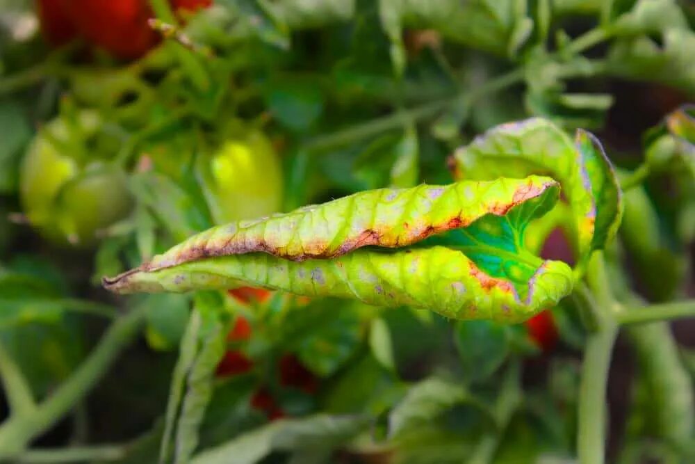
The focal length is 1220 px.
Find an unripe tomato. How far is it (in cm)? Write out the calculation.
Pixel: (69, 186)
Edges: (44, 126), (94, 241)
Size in pixels = √((94 − 44)² + (241 − 126)²) = 125 px
Real size ≈ 5.0 cm
Distance = focal length × real size / size in pixels = 1220 × 5.0 / 125 = 48.8 cm
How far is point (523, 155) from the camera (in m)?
0.391
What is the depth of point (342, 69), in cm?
48.0
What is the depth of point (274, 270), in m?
0.362
